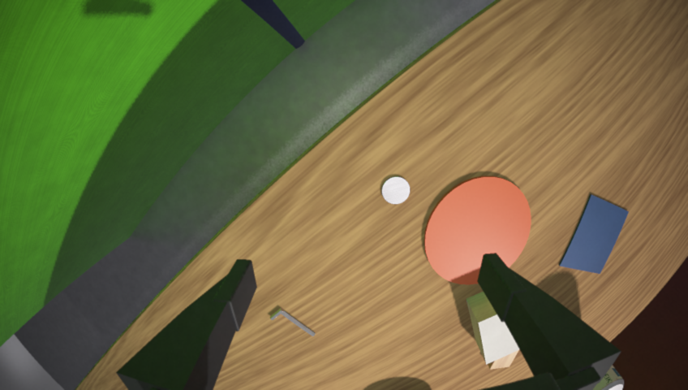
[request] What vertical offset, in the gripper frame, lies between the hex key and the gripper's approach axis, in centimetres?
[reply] Down by 12.4 cm
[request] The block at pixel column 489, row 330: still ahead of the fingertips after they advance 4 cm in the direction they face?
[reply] Yep
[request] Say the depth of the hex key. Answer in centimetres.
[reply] ~26.7 cm
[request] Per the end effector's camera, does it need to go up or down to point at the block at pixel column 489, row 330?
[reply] Down
